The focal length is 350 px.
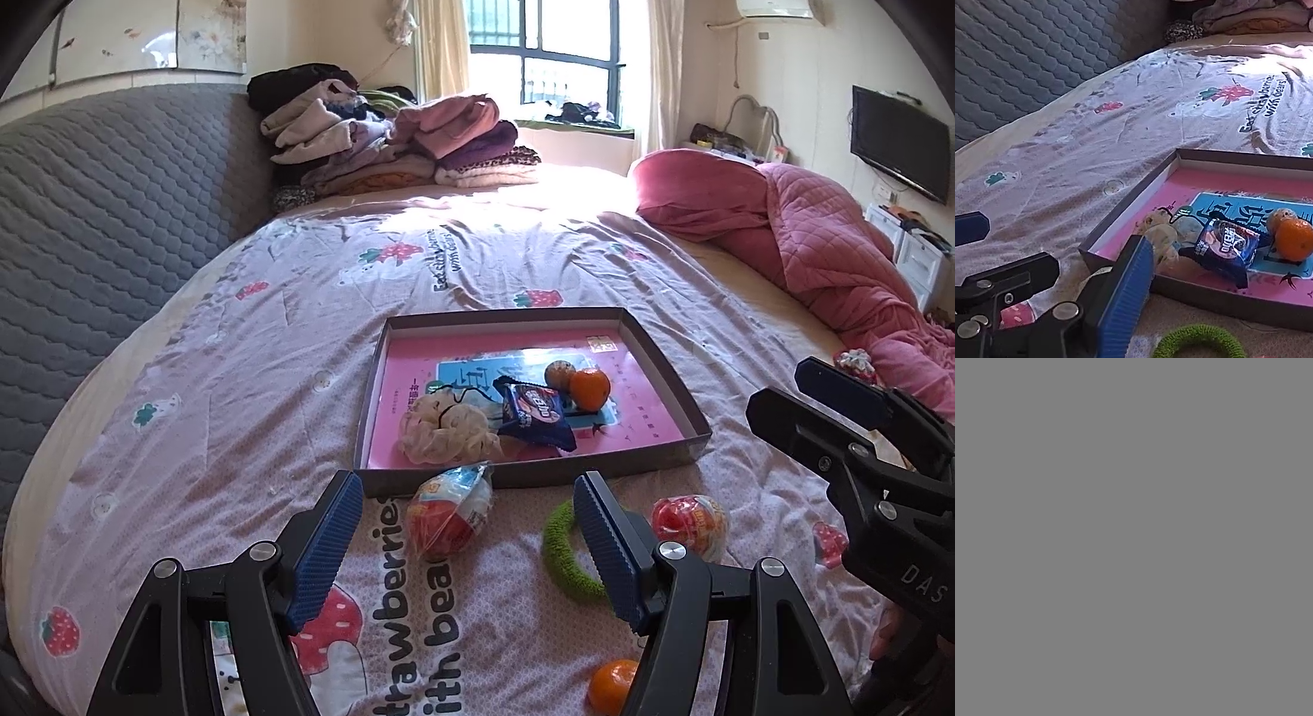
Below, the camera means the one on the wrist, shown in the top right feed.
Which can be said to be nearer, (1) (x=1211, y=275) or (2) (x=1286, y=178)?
(1) (x=1211, y=275)

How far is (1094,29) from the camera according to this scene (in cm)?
113.2

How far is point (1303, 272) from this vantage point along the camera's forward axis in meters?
0.289

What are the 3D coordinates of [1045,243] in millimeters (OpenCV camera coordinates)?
(-117, 83, 443)

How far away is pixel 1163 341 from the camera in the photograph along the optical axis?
0.251 meters

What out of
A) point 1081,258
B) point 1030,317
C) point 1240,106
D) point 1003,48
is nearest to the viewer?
point 1030,317

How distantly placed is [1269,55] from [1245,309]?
78.3 cm

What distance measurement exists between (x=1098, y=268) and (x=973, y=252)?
211 mm

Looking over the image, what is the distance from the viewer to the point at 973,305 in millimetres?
128

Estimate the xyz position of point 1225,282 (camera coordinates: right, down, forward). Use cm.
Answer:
(8.1, 9.7, 30.9)

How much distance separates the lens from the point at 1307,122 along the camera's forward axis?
530 mm

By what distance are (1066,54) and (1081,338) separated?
1.076m

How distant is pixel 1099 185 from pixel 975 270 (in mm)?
217

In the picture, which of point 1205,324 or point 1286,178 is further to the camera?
point 1286,178

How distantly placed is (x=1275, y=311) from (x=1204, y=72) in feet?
2.287

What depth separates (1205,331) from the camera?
0.823 ft

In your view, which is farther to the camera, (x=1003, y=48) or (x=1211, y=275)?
(x=1003, y=48)

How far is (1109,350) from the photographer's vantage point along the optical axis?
0.081 m

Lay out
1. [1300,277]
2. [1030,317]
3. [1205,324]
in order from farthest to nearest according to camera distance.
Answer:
[1030,317] → [1300,277] → [1205,324]

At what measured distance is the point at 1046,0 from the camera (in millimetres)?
969

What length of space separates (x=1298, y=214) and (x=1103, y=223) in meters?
0.222

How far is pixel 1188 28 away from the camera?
4.446 ft

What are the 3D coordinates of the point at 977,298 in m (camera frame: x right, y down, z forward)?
(-0.067, 0.048, 0.129)
